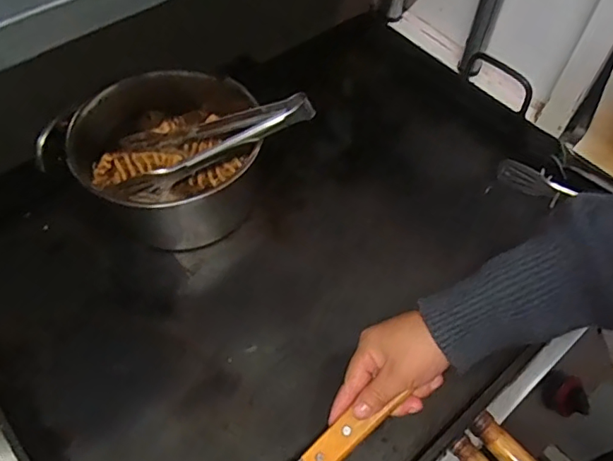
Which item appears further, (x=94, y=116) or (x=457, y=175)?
(x=457, y=175)

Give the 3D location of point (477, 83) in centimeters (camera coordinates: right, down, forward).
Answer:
(24.6, -21.0, 74.5)

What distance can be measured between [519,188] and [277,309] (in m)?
0.325

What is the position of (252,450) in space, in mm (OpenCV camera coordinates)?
(-47, 191, 450)

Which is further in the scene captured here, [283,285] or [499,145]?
[499,145]

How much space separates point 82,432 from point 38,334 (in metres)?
0.110

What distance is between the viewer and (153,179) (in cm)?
55.5

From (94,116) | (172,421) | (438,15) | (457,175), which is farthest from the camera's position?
(438,15)

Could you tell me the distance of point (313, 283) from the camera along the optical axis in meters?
0.558

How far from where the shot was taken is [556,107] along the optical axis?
657 mm

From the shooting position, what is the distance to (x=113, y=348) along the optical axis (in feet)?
1.672

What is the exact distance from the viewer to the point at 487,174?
2.096 ft

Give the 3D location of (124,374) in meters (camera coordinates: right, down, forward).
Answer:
(-0.171, 0.136, 0.496)

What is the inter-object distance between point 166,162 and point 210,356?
0.224m

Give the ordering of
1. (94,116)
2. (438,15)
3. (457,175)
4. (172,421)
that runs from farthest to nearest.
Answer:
1. (438,15)
2. (457,175)
3. (94,116)
4. (172,421)

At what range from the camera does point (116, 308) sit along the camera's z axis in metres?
0.533

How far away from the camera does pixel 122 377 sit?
0.495 meters

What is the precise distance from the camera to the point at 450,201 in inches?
24.85

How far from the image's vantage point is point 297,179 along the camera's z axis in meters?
0.643

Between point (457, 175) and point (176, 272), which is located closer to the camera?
point (176, 272)

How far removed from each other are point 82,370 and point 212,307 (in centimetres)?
13.3

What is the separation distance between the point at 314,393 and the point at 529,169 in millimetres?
362

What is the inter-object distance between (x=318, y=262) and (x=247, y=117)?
174 millimetres
